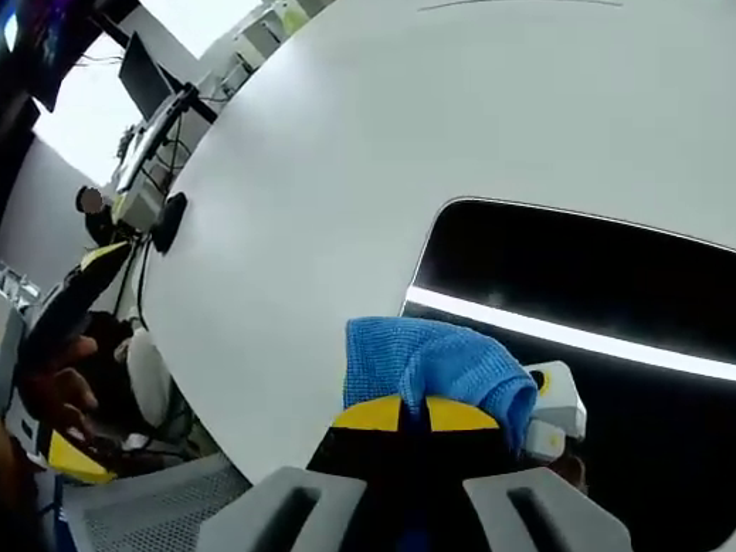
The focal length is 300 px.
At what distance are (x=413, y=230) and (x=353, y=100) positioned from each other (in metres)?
0.189

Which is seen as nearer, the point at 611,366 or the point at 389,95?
the point at 611,366

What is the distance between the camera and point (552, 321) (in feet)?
0.386

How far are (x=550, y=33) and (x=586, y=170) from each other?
197 mm

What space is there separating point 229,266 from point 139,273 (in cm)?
38.3

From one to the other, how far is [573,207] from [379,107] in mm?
197

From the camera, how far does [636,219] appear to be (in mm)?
108

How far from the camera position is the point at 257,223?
0.272 meters

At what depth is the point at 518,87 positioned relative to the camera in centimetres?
17.7

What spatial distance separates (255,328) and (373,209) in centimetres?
12.8

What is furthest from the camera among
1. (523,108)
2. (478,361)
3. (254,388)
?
(254,388)

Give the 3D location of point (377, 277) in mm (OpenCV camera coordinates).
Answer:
(6, 1, 180)

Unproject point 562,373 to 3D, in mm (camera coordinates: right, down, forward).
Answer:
(81, 43, 103)

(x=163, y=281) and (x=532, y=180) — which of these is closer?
(x=532, y=180)

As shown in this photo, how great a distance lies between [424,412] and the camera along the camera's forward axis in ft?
0.323

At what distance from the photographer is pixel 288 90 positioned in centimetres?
39.5

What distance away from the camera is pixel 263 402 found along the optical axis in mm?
192

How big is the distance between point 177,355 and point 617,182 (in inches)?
16.32

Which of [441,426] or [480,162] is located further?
[480,162]

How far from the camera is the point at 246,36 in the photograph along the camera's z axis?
2.527 m

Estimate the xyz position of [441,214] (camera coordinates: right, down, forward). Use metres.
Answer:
(0.043, -0.036, 0.168)

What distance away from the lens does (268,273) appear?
0.235 meters

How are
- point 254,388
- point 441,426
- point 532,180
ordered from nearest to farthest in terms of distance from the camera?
point 441,426 < point 532,180 < point 254,388
